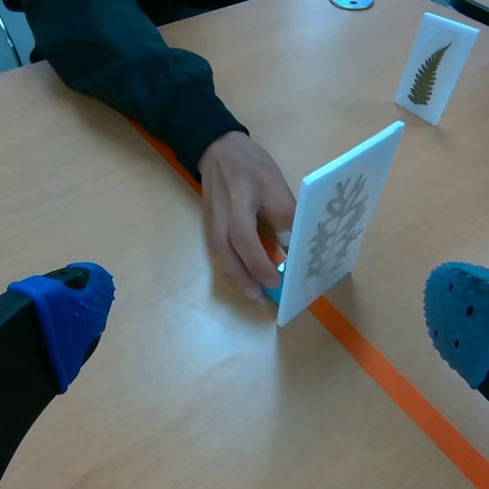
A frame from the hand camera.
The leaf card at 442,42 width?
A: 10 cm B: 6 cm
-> B
